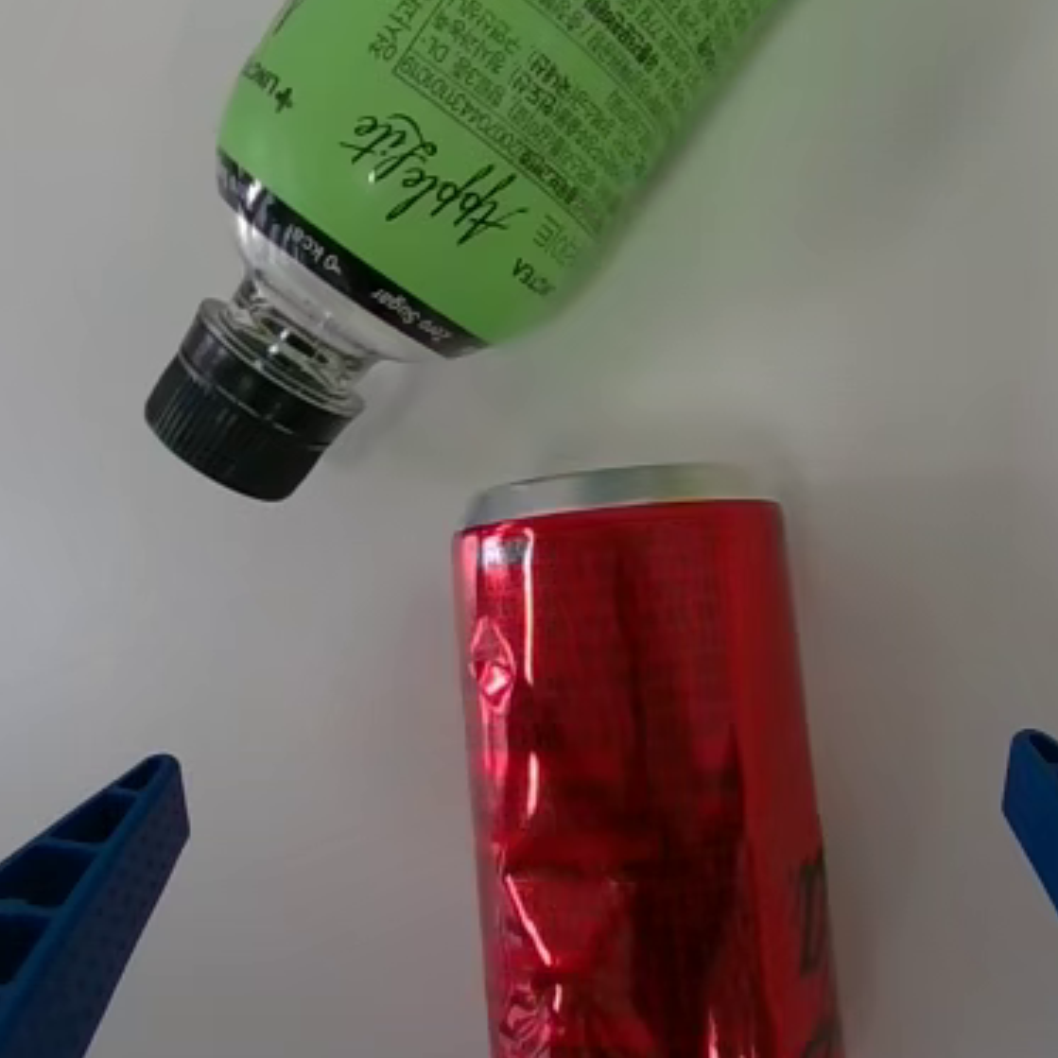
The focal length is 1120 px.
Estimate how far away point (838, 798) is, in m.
0.191
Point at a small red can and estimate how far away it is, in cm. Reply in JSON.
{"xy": [656, 883], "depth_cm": 14.8}
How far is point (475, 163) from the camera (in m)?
0.163
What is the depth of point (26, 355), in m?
0.258
